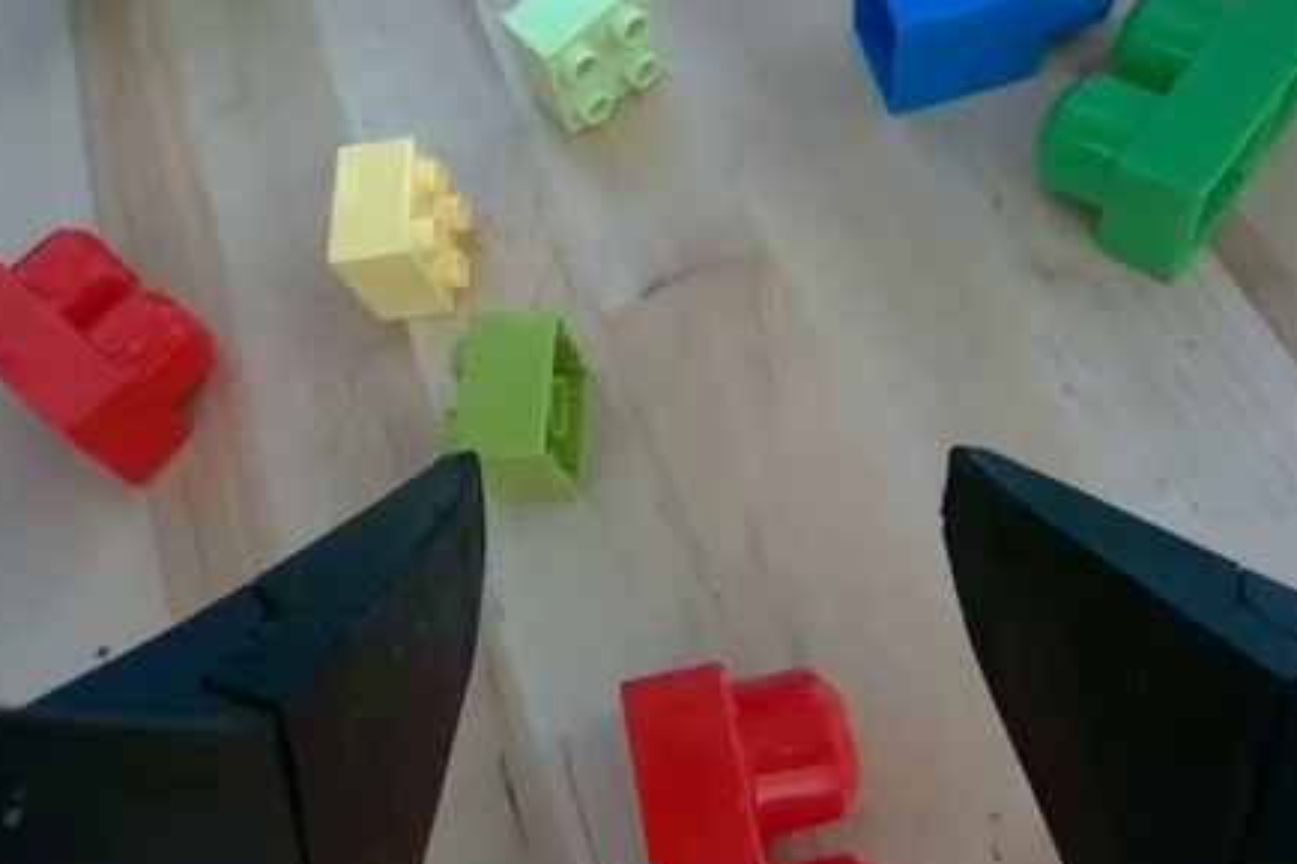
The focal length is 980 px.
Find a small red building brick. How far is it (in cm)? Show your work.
Pixel: (100, 351)
Opposite edges: (25, 400), (130, 270)
Size in the image = sqrt((130 - 25)^2 + (400 - 270)^2) = 167 px
Physical size: about 4.1 cm
Depth = focal length * physical size / size in the image = 980 * 4.1 / 167 = 24.1 cm
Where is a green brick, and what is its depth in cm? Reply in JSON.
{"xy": [1164, 133], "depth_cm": 19.6}
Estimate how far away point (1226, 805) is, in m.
0.06
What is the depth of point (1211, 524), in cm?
19.3
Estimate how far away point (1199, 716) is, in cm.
6.6
